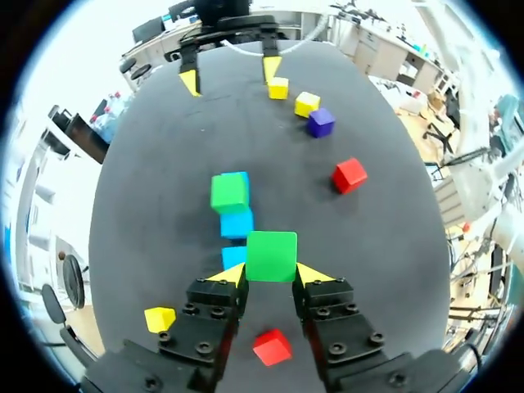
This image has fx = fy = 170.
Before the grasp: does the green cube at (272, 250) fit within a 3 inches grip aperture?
yes
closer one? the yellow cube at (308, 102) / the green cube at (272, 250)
green cube
